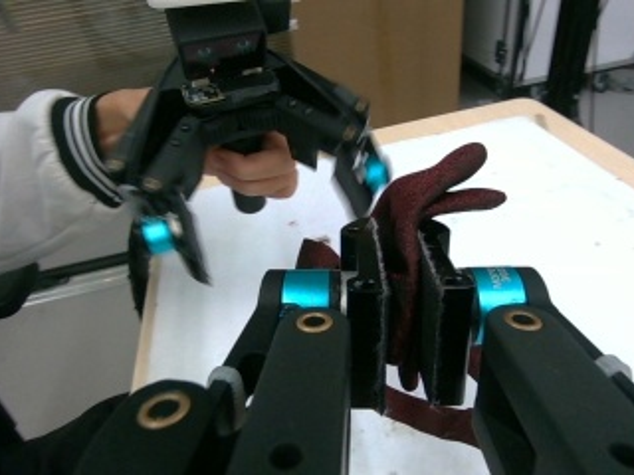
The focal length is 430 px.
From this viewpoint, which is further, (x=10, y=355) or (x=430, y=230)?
(x=10, y=355)

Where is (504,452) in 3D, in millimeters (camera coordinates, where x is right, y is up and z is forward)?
(30, -35, 67)

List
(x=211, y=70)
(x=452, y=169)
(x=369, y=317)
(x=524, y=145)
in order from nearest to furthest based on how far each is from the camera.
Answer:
(x=369, y=317), (x=452, y=169), (x=211, y=70), (x=524, y=145)

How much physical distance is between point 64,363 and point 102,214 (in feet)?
3.669

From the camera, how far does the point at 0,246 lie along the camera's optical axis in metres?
0.339

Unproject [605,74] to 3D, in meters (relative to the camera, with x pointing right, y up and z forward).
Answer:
(1.540, 0.875, 2.181)

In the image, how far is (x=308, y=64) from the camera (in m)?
1.858

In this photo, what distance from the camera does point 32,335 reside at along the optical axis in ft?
4.400

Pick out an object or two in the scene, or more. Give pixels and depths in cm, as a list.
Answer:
- cloth [432,187]: 10.1 cm

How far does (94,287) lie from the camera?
1457 millimetres

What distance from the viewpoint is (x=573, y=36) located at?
1183 millimetres

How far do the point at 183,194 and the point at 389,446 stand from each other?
0.202m

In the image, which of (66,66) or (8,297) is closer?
(8,297)

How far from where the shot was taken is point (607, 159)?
519 millimetres

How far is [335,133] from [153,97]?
93 mm

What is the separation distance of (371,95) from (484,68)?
72.9 centimetres

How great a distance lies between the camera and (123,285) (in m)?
1.459

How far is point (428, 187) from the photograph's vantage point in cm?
10.1
